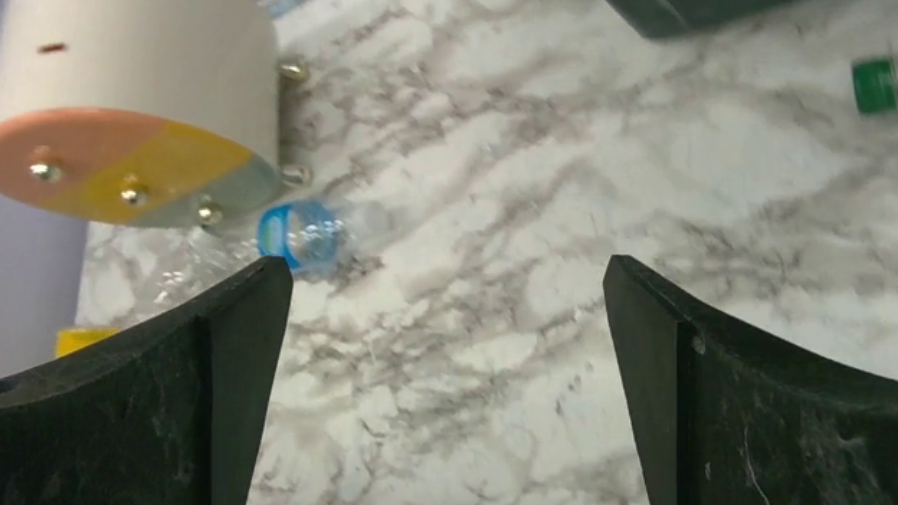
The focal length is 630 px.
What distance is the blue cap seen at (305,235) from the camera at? 541 mm
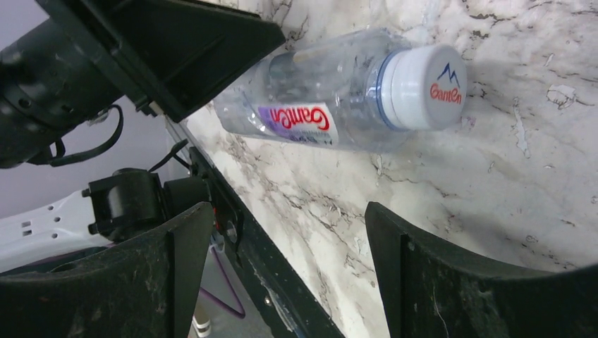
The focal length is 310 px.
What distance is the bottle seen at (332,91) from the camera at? 130 mm
